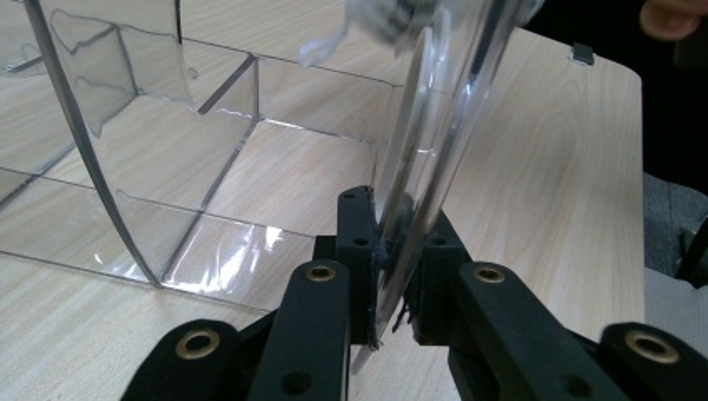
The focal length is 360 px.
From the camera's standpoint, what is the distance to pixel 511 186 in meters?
0.220

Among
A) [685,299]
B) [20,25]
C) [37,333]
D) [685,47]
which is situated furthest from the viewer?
[685,299]

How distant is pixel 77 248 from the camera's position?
14.8cm

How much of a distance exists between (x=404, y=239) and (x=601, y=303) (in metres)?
0.148

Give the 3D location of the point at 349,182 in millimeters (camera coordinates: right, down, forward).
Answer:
(-2, -10, 200)

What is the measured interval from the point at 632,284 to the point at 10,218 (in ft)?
0.951

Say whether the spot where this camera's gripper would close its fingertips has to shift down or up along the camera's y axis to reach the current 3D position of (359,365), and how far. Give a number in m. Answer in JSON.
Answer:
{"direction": "down", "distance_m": 0.052}

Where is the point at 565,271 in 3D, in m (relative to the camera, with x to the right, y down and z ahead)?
(0.106, 0.036, 0.181)

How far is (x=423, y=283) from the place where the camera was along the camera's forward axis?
7.9 centimetres

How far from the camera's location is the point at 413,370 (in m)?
0.136

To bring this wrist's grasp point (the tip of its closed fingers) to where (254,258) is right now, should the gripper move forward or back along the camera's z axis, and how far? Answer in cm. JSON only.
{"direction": "forward", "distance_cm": 4.4}

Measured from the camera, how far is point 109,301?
0.444 ft

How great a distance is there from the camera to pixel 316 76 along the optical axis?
0.886 feet

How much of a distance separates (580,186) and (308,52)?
0.221 m

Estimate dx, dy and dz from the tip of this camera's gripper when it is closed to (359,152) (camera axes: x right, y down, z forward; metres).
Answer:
(-0.006, -0.036, 0.104)

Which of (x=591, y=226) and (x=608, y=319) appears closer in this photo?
(x=608, y=319)

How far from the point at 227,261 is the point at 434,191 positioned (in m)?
0.114

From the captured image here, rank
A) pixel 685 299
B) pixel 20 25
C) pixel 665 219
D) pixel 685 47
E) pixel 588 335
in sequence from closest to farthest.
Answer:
pixel 588 335
pixel 685 47
pixel 20 25
pixel 685 299
pixel 665 219

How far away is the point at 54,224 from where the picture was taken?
153 millimetres

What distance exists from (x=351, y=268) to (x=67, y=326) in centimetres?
11.6

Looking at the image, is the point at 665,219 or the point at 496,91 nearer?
the point at 496,91

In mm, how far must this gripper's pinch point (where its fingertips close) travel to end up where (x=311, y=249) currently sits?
62

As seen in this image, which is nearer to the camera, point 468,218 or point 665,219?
point 468,218

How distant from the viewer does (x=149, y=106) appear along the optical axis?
0.215 metres

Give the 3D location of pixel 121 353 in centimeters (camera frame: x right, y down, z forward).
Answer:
(-8.0, 5.3, 12.4)

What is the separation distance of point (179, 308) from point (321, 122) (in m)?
0.139

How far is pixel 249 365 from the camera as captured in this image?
6.2 centimetres
